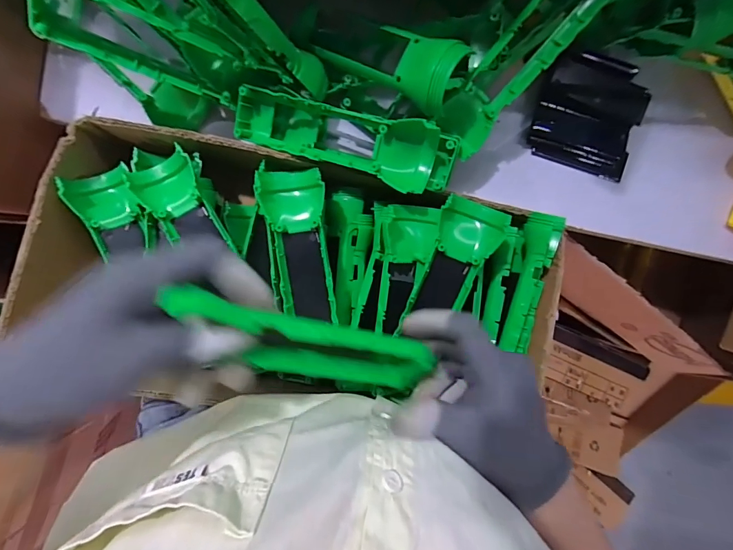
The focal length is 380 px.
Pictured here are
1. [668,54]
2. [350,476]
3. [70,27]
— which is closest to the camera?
[350,476]

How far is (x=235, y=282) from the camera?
0.21m

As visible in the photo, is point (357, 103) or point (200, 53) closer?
point (200, 53)

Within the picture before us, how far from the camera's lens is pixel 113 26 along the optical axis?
34.2cm

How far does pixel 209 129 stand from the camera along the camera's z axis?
352mm

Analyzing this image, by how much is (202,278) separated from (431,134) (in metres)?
0.19

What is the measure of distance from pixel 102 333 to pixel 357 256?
0.699ft

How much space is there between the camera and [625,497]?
2.149ft

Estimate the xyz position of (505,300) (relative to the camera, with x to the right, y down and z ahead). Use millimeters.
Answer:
(122, 22, 338)

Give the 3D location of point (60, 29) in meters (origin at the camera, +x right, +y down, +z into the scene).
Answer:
(-0.203, -0.162, 0.254)

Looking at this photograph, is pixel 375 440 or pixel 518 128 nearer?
pixel 375 440

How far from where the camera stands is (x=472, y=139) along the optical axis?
1.044ft

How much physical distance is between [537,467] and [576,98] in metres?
0.31

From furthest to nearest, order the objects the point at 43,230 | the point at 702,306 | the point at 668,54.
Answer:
the point at 702,306, the point at 668,54, the point at 43,230

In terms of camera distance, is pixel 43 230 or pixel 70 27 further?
pixel 43 230

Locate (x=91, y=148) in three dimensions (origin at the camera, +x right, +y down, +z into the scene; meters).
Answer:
(-0.230, -0.105, 0.320)

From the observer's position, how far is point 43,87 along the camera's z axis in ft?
1.12

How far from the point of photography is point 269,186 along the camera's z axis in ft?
1.00

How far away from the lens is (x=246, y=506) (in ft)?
0.58

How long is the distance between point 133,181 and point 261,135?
10.8cm

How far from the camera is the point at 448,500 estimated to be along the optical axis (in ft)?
0.68

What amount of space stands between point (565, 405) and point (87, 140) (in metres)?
0.73

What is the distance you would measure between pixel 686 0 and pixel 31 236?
53.5 centimetres
